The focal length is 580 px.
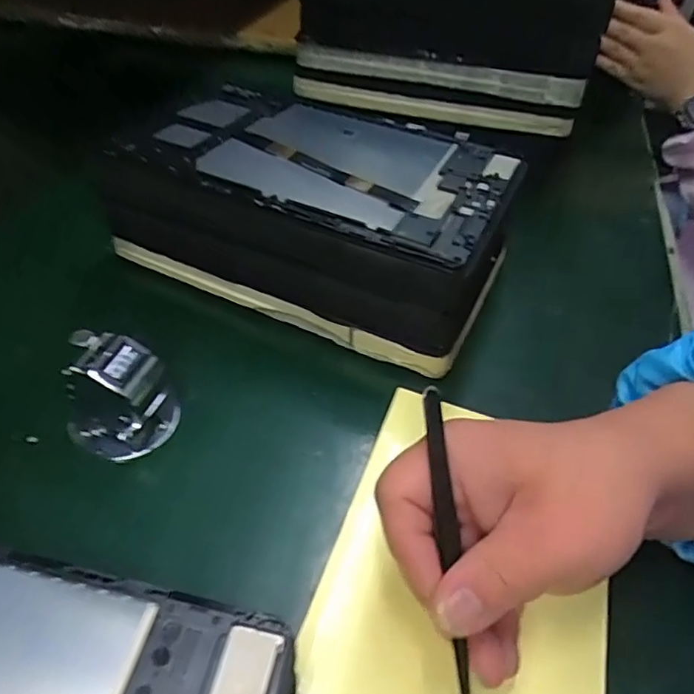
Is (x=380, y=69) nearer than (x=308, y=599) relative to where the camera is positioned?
No

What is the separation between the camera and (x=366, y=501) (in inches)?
11.53

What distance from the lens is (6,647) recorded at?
183 mm

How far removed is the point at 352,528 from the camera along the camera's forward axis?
11.20 inches

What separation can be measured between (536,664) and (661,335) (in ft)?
0.979

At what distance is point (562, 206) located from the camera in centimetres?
55.7

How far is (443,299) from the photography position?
1.035 ft

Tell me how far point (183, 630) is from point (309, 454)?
12.9cm

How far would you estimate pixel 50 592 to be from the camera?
194 mm

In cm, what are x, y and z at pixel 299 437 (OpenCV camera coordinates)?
(-2.6, 4.9, 31.2)

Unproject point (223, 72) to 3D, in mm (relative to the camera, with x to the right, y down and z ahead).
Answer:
(-175, -389, 816)

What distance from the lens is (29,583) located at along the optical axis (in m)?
0.195

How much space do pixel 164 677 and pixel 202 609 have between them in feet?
0.072

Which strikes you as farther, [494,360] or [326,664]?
[494,360]

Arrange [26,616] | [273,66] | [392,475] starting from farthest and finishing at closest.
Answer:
[273,66], [392,475], [26,616]

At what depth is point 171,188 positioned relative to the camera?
1.138ft

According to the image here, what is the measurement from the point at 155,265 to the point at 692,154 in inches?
22.11

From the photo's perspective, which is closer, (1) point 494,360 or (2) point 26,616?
(2) point 26,616

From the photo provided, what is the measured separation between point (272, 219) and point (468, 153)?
5.98 inches

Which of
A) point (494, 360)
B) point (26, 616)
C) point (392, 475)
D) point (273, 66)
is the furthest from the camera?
point (273, 66)

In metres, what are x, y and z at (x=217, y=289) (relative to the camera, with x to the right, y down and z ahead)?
(-0.085, -0.038, 0.381)

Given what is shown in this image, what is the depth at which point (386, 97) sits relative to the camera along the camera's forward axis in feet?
1.701

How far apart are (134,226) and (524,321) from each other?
0.296m
